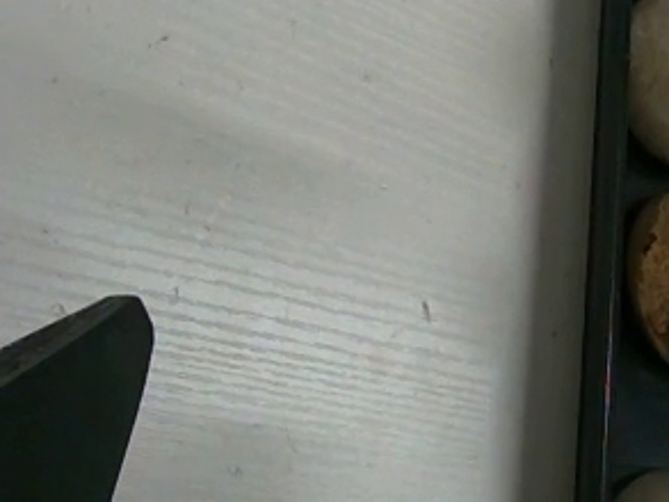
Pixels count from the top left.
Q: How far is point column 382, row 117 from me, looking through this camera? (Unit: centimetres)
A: 24.1
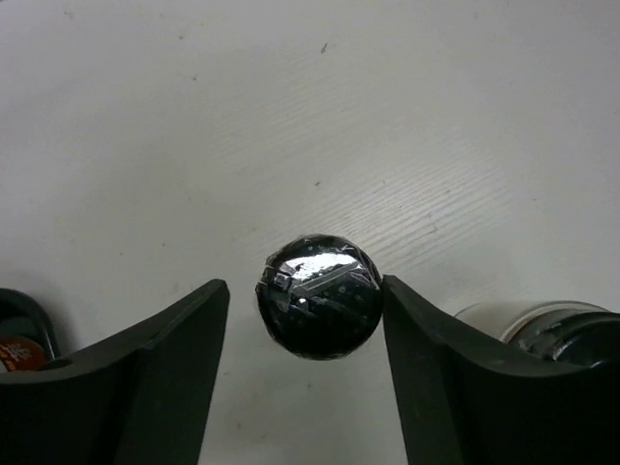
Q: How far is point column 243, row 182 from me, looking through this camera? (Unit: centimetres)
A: 24.8
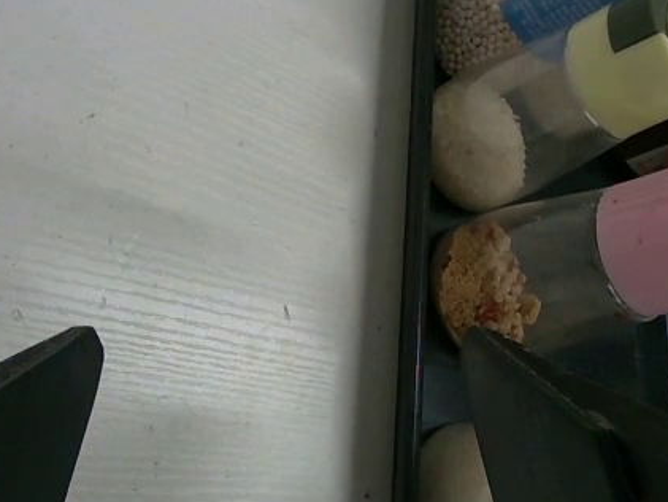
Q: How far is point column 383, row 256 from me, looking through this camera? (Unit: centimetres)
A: 26.0
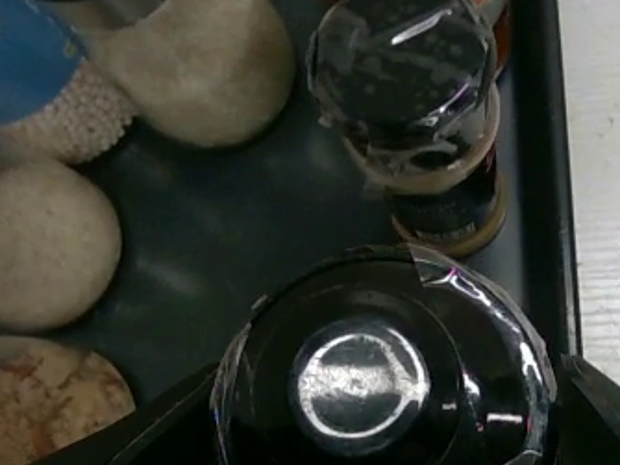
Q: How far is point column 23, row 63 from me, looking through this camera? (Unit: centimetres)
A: 24.7
